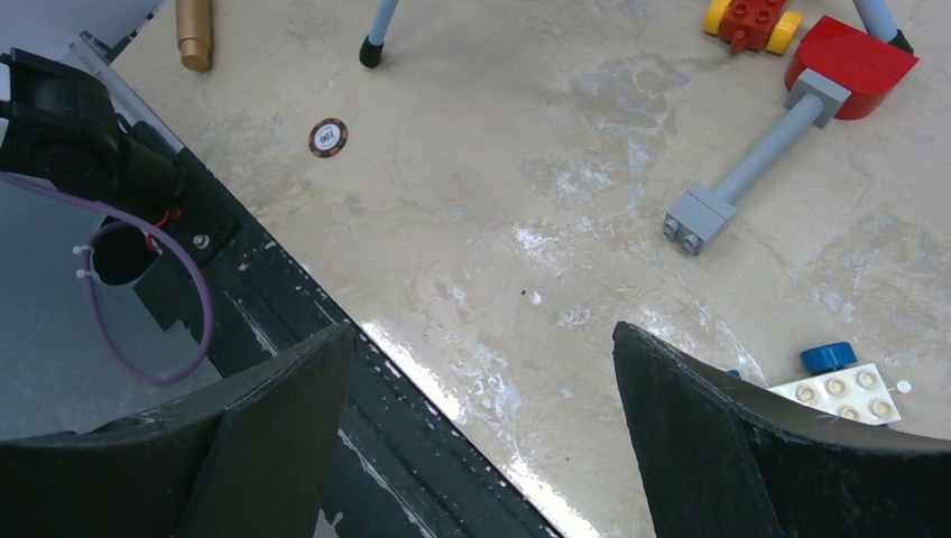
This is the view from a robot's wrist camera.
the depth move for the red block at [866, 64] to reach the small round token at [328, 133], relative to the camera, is farther
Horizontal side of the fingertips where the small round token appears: left
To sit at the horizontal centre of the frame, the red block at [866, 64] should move left.
